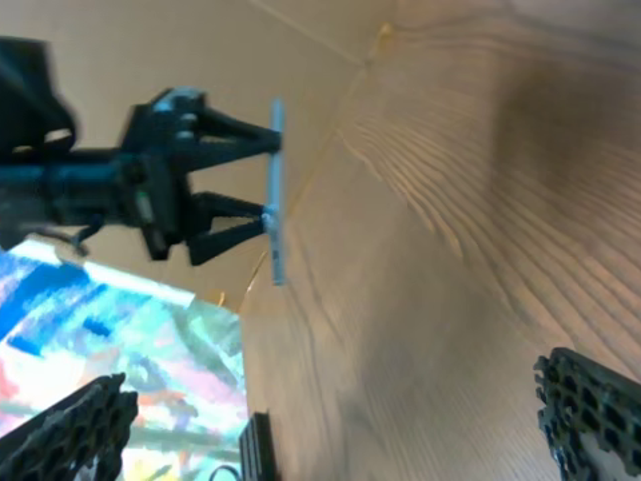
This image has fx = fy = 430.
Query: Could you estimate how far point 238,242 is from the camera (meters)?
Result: 0.335 m
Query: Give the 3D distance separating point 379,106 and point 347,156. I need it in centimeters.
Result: 9.8 cm
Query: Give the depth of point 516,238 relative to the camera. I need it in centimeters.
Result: 35.8 cm
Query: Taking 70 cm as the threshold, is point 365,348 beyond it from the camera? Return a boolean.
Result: false
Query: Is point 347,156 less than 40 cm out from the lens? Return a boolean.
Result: false
